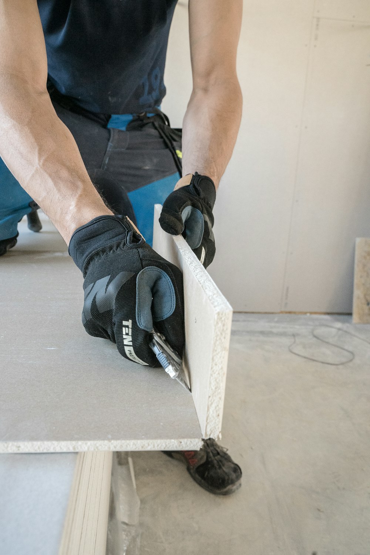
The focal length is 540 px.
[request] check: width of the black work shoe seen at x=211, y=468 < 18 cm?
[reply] Yes.
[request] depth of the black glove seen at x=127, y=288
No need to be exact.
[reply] 61 cm.
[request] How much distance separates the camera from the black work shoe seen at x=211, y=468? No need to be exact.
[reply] 106 cm.
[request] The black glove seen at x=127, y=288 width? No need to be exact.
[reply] 12 cm.
